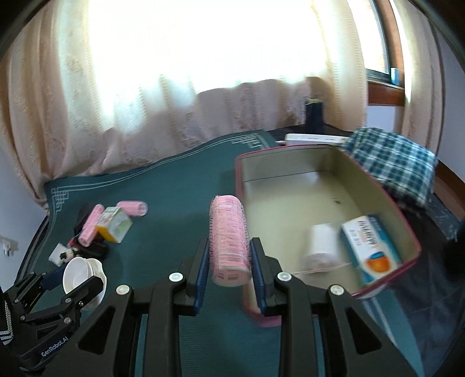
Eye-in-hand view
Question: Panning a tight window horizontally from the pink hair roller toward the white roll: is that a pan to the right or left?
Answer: right

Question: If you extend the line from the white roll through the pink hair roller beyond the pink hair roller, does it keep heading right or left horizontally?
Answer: left

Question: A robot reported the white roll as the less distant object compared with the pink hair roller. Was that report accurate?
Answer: no

